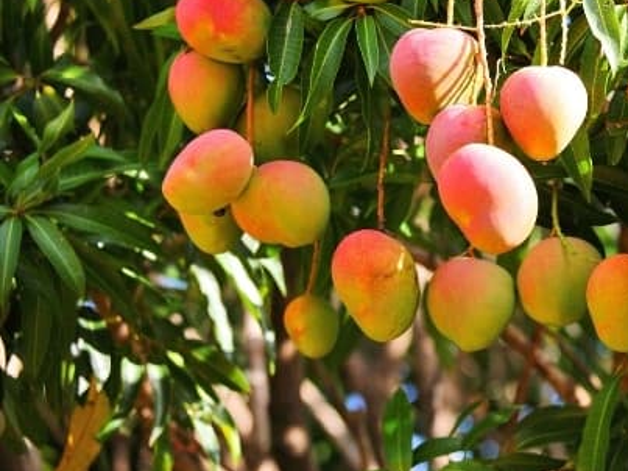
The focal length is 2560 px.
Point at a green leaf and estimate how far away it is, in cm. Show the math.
Pixel: (326, 64)
Edges: (298, 122), (343, 17)
Apparent span = sqrt((343 - 298)^2 + (122 - 17)^2) = 114 px
Physical span: about 10.7 cm
Depth = focal length * physical span / apparent span = 2560 * 10.7 / 114 = 240.3 cm
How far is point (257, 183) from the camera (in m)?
2.354
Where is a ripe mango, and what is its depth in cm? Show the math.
Pixel: (376, 283)
Edges: (356, 231), (396, 336)
Apparent span = sqrt((396 - 356)^2 + (336 - 231)^2) = 112 px
Physical span: about 10.1 cm
Depth = focal length * physical span / apparent span = 2560 * 10.1 / 112 = 230.9 cm
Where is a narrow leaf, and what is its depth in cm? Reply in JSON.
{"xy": [596, 439], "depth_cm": 257.5}
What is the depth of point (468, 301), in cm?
228.8
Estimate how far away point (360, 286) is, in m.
2.295
